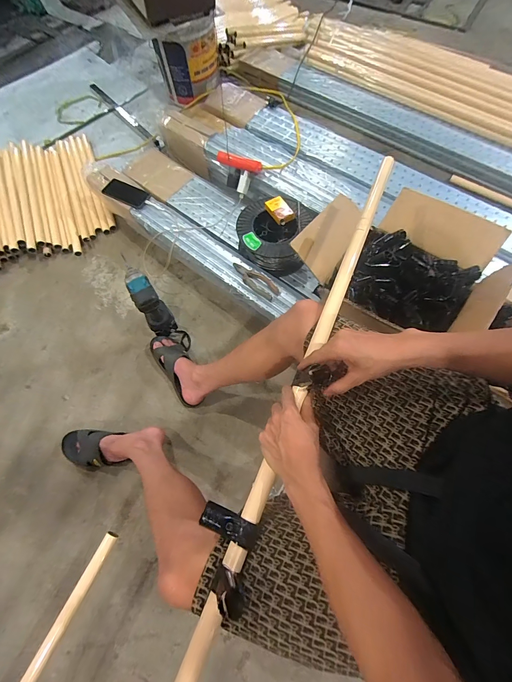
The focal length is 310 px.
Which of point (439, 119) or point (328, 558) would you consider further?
point (439, 119)

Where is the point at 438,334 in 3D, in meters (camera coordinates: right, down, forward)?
(0.241, -0.009, 0.410)

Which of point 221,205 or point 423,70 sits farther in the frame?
point 423,70

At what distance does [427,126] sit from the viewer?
1.25 metres

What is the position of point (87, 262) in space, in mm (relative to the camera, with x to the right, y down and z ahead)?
(-622, -291, 1144)

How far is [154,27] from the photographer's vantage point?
1.16 meters

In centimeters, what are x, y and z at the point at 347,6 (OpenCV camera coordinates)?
(51.4, -189.0, 174.8)

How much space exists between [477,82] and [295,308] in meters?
1.49

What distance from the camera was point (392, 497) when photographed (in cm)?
39.8

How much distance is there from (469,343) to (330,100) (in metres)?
1.44

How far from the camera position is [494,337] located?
1.257 feet

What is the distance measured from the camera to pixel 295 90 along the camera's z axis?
141.1 cm

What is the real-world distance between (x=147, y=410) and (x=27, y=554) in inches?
17.50

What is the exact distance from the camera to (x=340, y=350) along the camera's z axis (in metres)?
0.42

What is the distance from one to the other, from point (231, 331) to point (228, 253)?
0.823 ft

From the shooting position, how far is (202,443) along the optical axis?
88.3cm

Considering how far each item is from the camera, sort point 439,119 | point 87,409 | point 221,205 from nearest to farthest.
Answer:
point 87,409 < point 221,205 < point 439,119

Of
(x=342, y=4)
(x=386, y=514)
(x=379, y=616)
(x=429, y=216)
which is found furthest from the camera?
(x=342, y=4)

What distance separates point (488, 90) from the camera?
126.2cm

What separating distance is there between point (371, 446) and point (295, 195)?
883 millimetres

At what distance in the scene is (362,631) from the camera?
0.29m

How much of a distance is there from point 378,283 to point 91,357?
90.3cm
